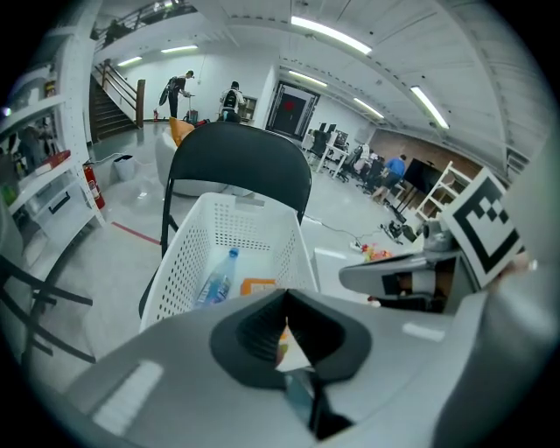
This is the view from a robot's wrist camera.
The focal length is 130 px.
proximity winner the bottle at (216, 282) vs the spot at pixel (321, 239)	bottle at (216, 282)
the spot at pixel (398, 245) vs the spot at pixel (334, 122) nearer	spot at pixel (398, 245)
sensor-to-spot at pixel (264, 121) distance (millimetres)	4266
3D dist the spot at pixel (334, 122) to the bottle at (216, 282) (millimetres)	6155
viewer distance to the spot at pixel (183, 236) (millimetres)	217
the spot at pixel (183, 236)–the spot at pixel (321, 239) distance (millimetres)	1251
